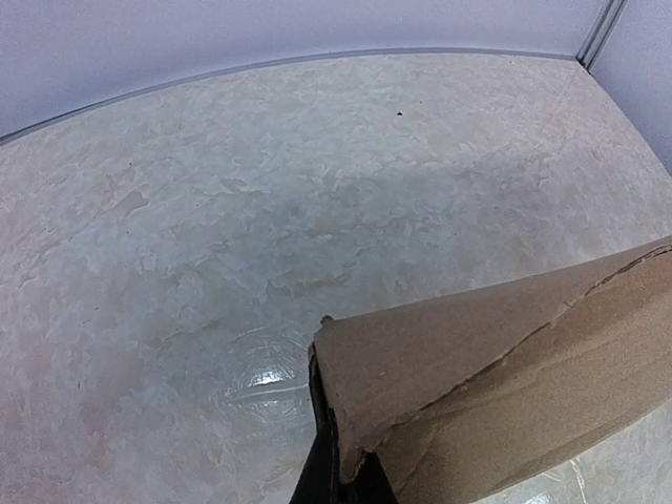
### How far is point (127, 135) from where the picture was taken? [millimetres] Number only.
391

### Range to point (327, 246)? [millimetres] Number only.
333

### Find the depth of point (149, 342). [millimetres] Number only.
280

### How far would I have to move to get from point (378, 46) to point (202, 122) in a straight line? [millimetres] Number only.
299

